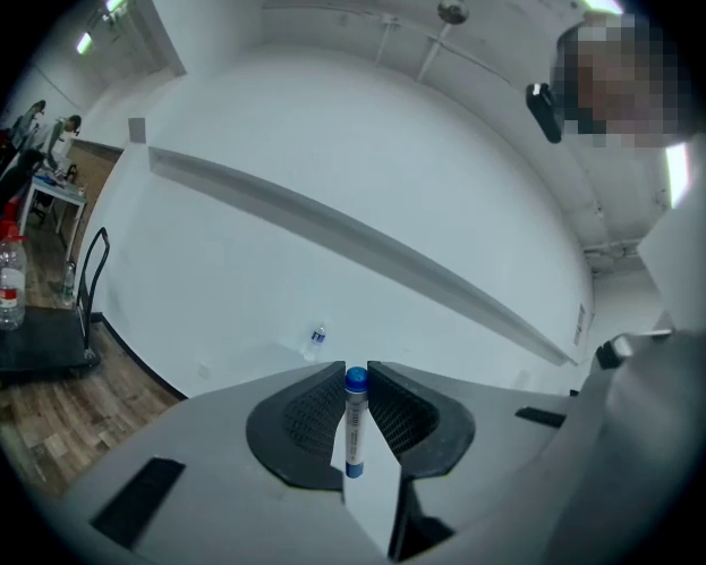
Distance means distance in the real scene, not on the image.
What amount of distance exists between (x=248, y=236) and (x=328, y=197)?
0.424m

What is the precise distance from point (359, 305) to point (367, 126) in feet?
2.933

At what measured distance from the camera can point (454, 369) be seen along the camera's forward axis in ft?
2.956

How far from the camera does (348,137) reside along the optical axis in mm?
648

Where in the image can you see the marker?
(351,429)

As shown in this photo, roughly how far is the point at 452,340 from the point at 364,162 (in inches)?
41.22

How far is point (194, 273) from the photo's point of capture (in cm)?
68.0

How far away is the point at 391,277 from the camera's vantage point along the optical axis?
0.836 m

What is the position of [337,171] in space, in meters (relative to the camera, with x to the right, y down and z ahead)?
(-0.066, -0.464, 0.640)

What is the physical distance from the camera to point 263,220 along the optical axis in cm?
73.2

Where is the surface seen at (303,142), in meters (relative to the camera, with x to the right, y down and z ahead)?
(-0.220, -0.623, 0.615)

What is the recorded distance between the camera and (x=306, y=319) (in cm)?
78.3

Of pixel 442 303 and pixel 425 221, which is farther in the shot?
pixel 442 303

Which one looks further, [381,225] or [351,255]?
[351,255]

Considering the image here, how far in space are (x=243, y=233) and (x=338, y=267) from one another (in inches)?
19.38

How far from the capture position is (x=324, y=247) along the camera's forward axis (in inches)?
30.83

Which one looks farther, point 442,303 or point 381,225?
point 442,303

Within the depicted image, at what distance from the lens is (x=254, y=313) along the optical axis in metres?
0.742
